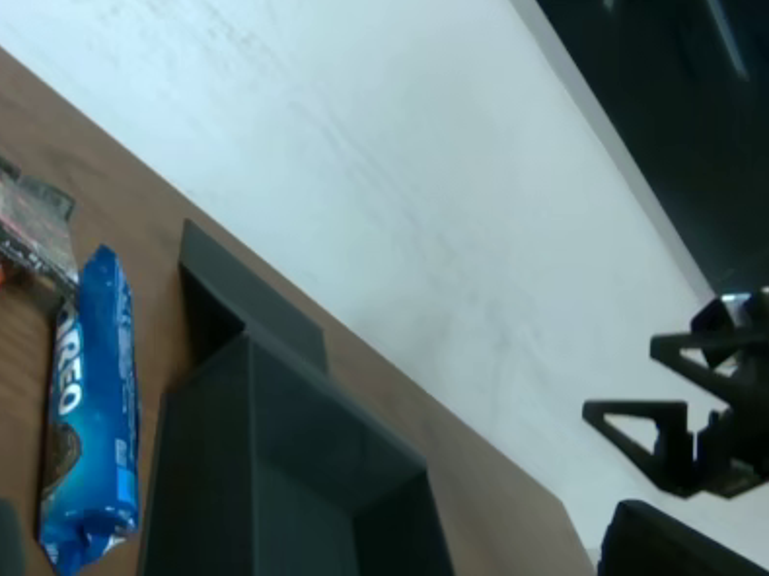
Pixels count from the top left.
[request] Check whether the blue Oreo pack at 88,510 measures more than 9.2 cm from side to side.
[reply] no
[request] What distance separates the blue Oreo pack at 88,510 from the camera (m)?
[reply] 0.278 m from the camera.
